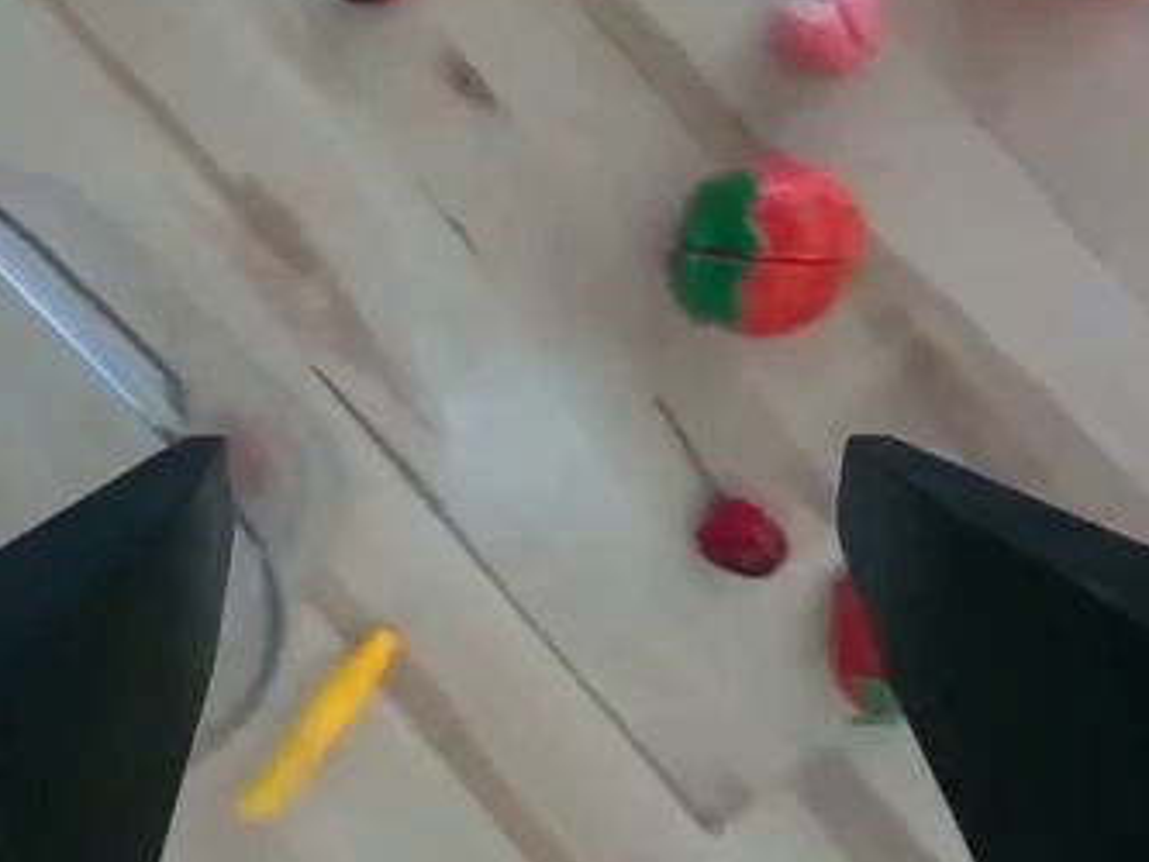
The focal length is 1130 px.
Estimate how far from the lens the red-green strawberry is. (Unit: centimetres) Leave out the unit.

25.7

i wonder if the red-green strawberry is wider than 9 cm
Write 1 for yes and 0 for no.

0

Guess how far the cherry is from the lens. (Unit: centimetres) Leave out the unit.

28.6

